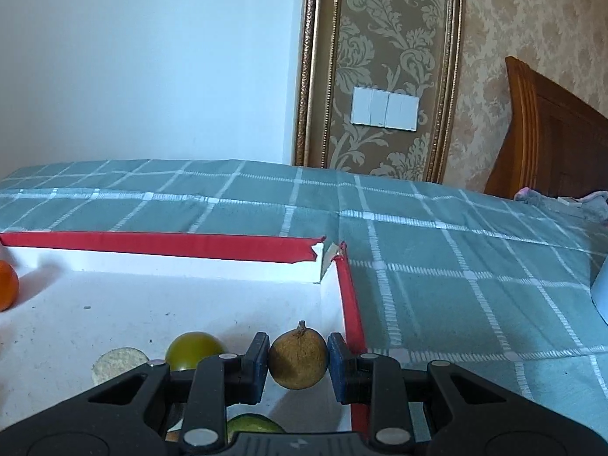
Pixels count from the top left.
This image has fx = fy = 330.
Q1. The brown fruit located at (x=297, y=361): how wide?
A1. Maybe 26 millimeters.

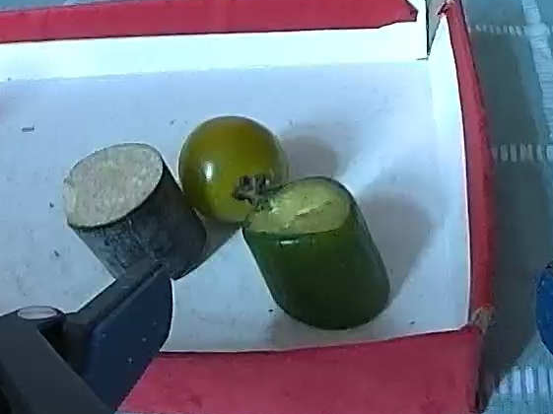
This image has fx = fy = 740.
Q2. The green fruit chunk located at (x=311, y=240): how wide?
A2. Maybe 30 millimeters.

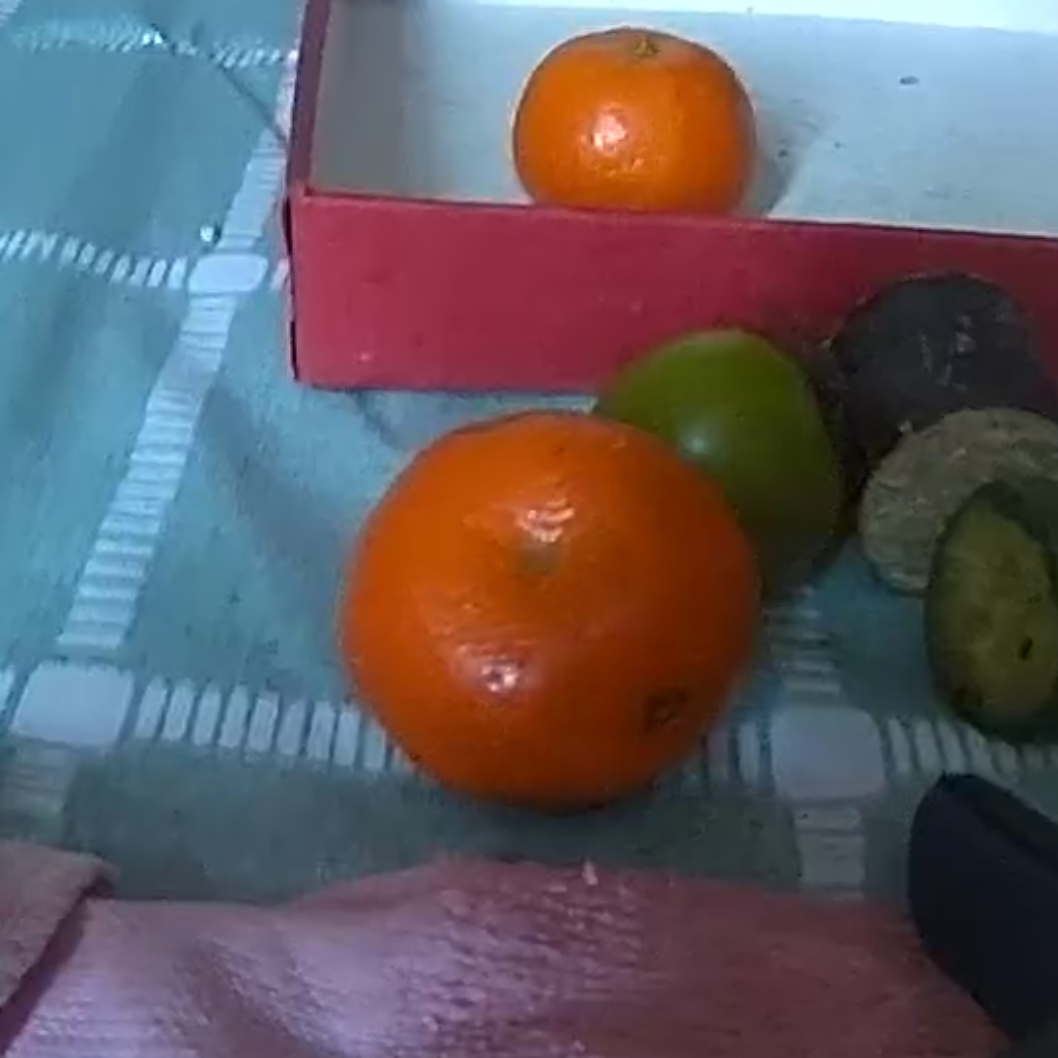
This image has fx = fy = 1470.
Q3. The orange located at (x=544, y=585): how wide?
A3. Maybe 43 millimeters.

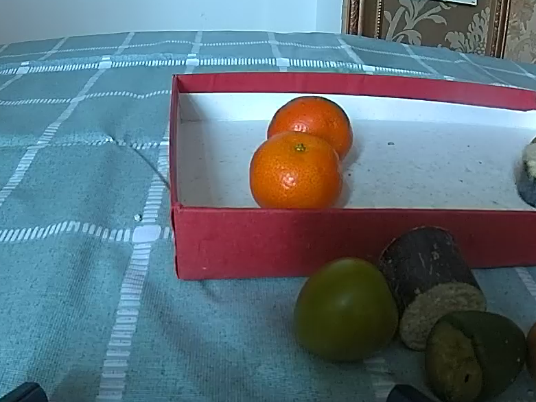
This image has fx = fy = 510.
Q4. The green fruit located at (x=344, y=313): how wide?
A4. Maybe 34 millimeters.

